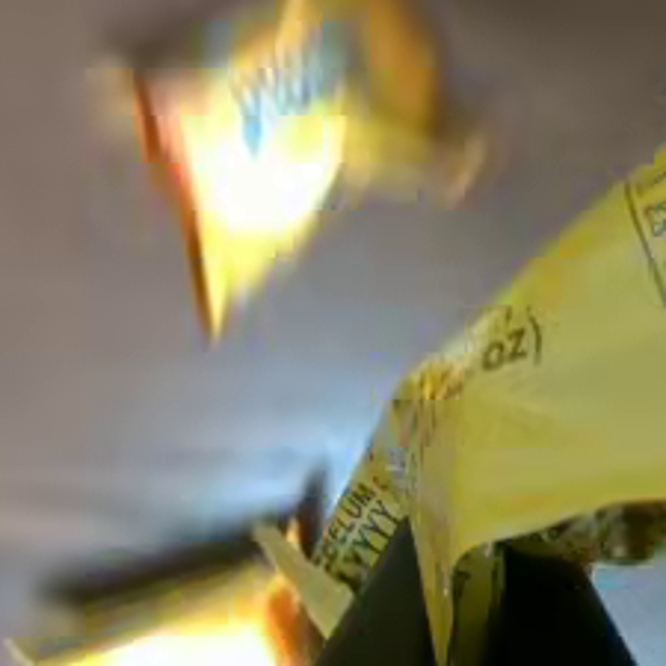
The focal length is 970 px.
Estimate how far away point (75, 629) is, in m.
0.242
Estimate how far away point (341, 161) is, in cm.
19.3
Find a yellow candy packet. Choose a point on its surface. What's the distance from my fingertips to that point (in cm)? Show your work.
Where the fingertips would meet: pixel (461, 564), depth ≈ 9.5 cm
Yellow candy packet: pixel (291, 102), depth ≈ 18.8 cm
Forward = object depth − fingertip depth = 18.8 − 9.5 = 9.3 cm
Right of the fingertips ≈ -3.4 cm
Down from the fingertips ≈ -5.8 cm
Distance = √(forward² + right² + down²) = √(9.3² + (-3.4)² + (-5.8)²) = 11.5 cm
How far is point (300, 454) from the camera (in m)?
0.236
